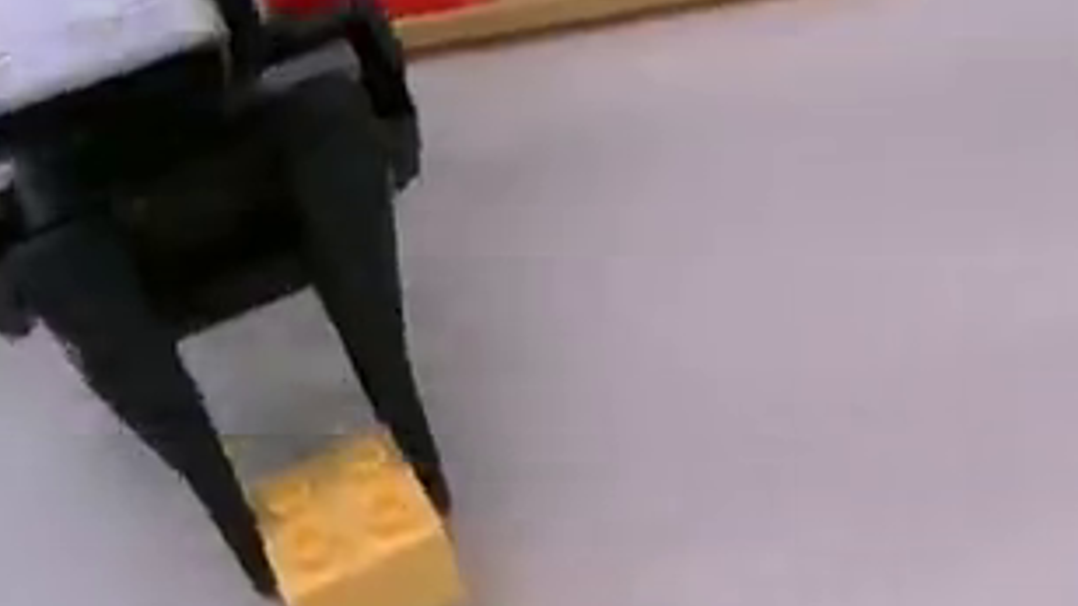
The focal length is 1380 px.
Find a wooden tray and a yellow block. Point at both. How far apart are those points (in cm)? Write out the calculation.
Wooden tray: at (530, 5), depth ≈ 47.2 cm
Yellow block: at (351, 523), depth ≈ 26.5 cm
Difference across the image ≈ 15.1 cm
Depth difference = 47.2 - 26.5 = 20.7 cm
Distance = √(difference across the image² + depth difference²) = √(15.1² + 20.7²) = 25.6 cm
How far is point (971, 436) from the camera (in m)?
0.32
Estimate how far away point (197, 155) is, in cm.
26.9
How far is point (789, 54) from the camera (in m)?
0.46
